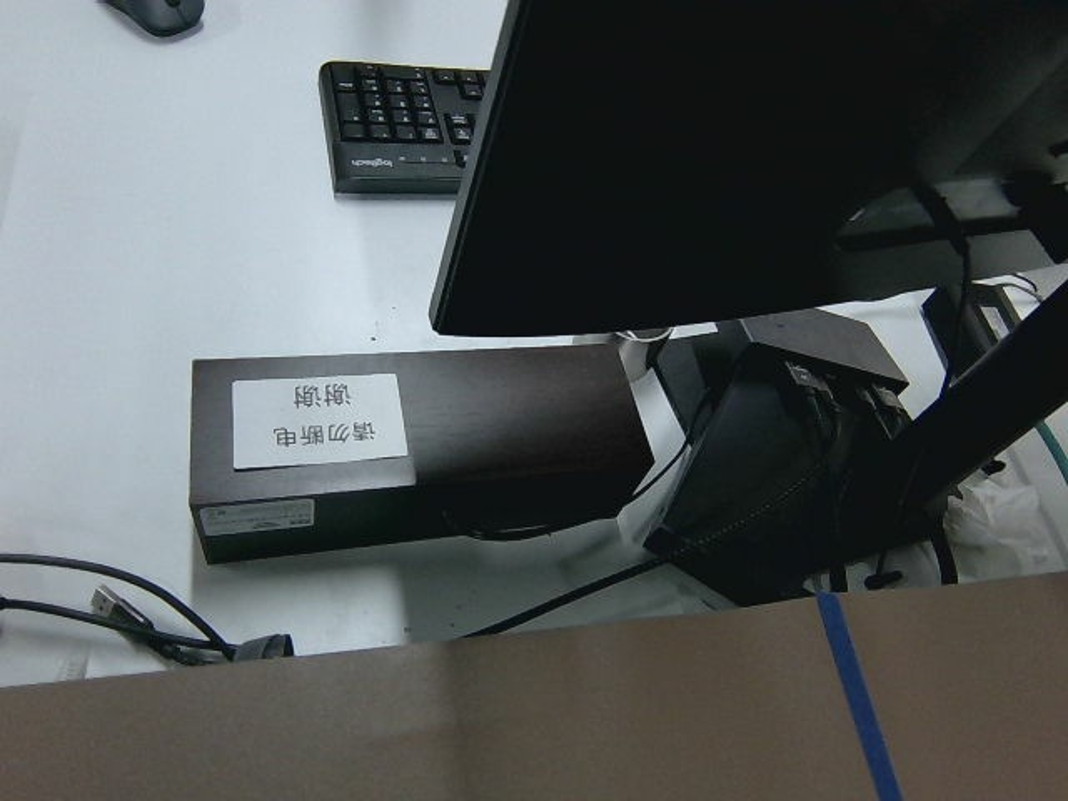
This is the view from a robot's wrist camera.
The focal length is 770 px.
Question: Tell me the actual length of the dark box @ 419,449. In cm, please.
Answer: 22.5 centimeters

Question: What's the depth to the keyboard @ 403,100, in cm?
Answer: 61.2 centimeters

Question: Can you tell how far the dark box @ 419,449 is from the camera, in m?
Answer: 0.381 meters

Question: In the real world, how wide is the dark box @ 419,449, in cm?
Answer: 10.0 centimeters

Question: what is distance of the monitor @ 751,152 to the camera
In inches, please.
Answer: 11.3 inches

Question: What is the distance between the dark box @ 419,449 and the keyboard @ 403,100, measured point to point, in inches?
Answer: 13.9 inches

